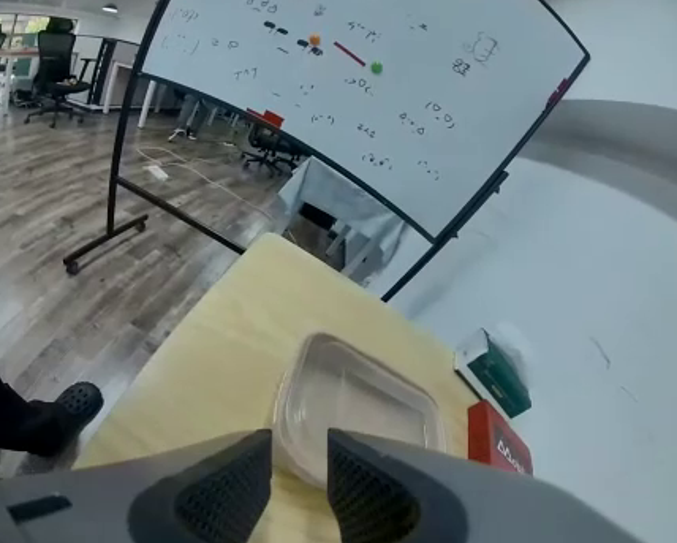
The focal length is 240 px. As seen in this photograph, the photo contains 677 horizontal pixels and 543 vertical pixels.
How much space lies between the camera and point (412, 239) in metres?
1.293

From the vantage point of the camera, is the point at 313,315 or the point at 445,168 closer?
the point at 313,315

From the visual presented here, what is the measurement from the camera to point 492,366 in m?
0.359

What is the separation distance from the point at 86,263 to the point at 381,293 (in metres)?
1.459

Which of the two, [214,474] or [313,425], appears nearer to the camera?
[214,474]

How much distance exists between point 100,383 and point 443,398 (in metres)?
0.966

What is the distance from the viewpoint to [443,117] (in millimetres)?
616

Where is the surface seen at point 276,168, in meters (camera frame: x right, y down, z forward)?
(-0.898, -1.580, 3.465)

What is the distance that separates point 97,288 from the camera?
696mm

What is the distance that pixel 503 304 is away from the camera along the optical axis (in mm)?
609

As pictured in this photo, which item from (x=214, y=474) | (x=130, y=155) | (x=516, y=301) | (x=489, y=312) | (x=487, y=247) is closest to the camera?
(x=214, y=474)

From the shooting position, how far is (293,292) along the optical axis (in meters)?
0.280

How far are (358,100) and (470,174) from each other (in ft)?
1.246

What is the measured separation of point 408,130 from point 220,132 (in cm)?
395.6

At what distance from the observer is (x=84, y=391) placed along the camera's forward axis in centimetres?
37.2

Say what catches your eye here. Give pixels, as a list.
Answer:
- whiteboard [348,57]
- clear plastic container [361,399]

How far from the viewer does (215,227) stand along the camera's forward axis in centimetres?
155.9

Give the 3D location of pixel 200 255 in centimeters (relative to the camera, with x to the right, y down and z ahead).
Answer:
(-78.6, -11.4, 123.4)
